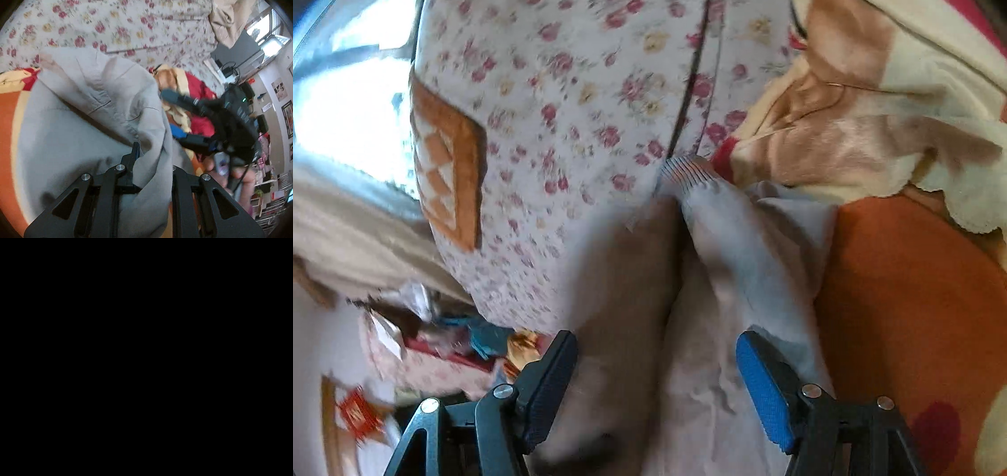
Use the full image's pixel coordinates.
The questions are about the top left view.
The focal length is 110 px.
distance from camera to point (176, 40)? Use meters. Approximately 0.320m
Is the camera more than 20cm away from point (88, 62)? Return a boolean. False
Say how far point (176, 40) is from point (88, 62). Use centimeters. Approximately 34.9cm
